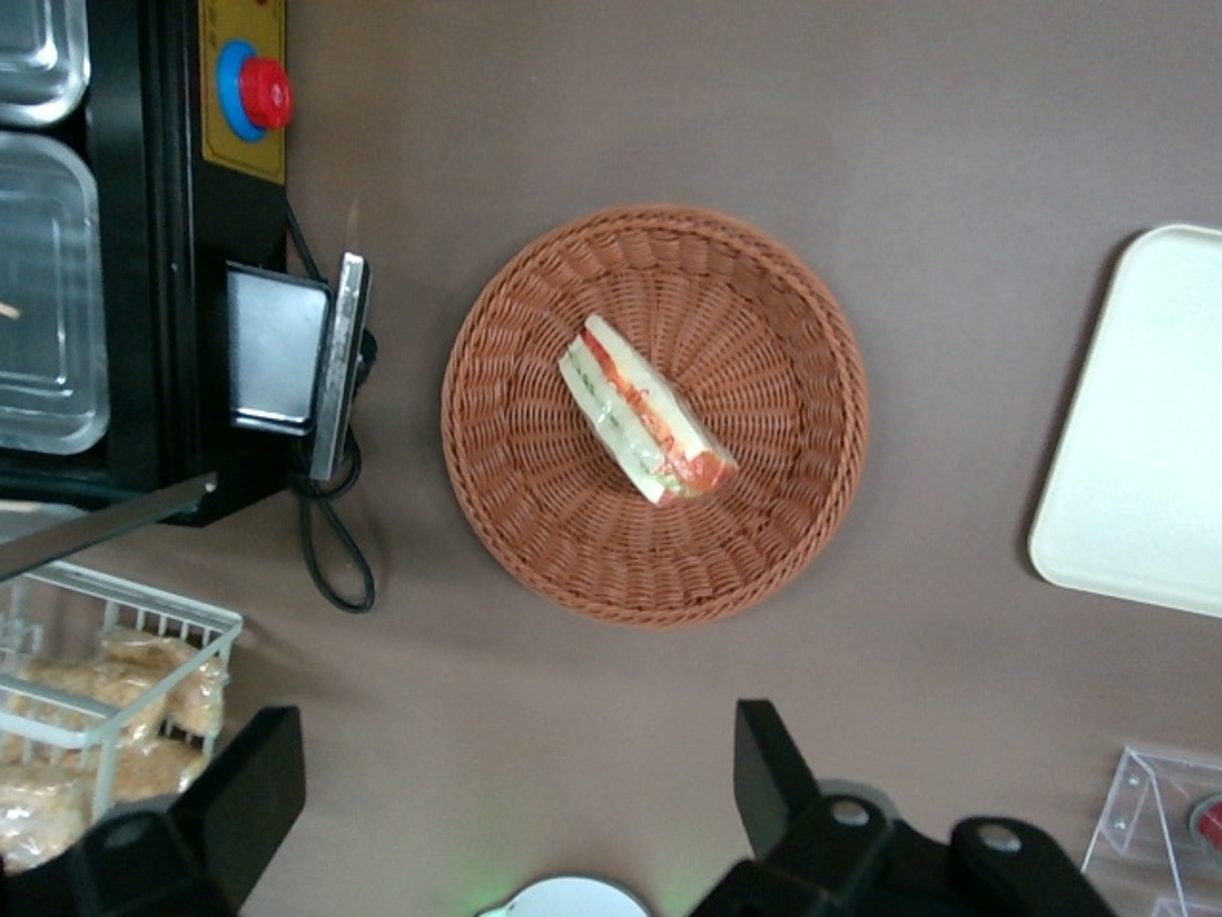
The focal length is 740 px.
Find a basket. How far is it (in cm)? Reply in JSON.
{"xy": [535, 514], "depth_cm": 56.7}
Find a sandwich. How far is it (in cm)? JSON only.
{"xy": [644, 413], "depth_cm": 46.0}
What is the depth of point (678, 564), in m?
0.57
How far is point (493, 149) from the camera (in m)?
0.53
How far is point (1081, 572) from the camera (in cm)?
55.9
